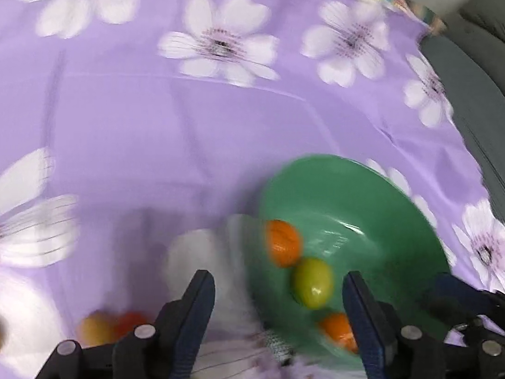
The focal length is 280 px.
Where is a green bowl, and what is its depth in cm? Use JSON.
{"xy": [354, 221], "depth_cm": 32.1}
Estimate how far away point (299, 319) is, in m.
0.16
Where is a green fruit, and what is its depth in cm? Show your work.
Pixel: (313, 273)
Opposite edges: (312, 257), (312, 308)
Size in the image = 308 - 257 = 51 px
Physical size ≈ 4.5 cm
Depth = focal length × physical size / size in the image = 280 × 4.5 / 51 = 24.7 cm
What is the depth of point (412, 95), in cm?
65.3
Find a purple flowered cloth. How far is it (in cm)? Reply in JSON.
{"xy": [113, 85], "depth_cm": 29.9}
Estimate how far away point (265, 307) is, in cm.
20.2
